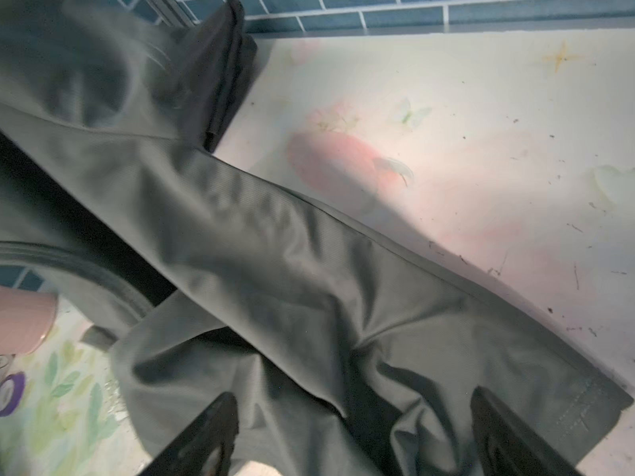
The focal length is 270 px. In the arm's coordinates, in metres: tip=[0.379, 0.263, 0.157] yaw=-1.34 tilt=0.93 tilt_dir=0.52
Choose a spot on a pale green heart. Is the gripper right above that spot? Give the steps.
Pale green heart: at (623, 186)
Going straight down, the gripper lands at: (407, 386)
Gap right in the picture ≈ 0.181 m
Gap up in the picture ≈ 0.134 m
Picture right, in the arm's axes = (cos(yaw), sin(yaw)) = (cos(-1.34), sin(-1.34)) = (0.229, -0.973)
Picture up, in the arm's axes = (-sin(yaw), cos(yaw)) = (0.973, 0.229)
Move = gap right × picture right + gap up × picture up = 0.181 × (0.229, -0.973) + 0.134 × (0.973, 0.229) = (0.172, -0.145) m
New position = tip + move = (0.379, 0.263) + (0.172, -0.145) = (0.551, 0.118) m
Distance to move = √(0.172² + (-0.145)²) = 0.225 m
Lined up (within 0.02 m)? 0.225 ≥ 0.02, so no
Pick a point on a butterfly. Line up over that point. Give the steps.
Butterfly: at (411, 118)
Going straight down, the gripper lands at: (407, 386)
Gap right in the picture ≈ 0.027 m
Gap up in the picture ≈ 0.256 m
Picture right, in the arm's axes = (cos(yaw), sin(yaw)) = (cos(-1.34), sin(-1.34)) = (0.229, -0.973)
Picture up, in the arm's axes = (-sin(yaw), cos(yaw)) = (0.973, 0.229)
Move = gap right × picture right + gap up × picture up = 0.027 × (0.229, -0.973) + 0.256 × (0.973, 0.229) = (0.255, 0.032) m
New position = tip + move = (0.379, 0.263) + (0.255, 0.032) = (0.634, 0.295) m
Distance to move = √(0.255² + 0.032²) = 0.257 m
Lined up to begin with (within 0.02 m)? 0.257 ≥ 0.02, so no
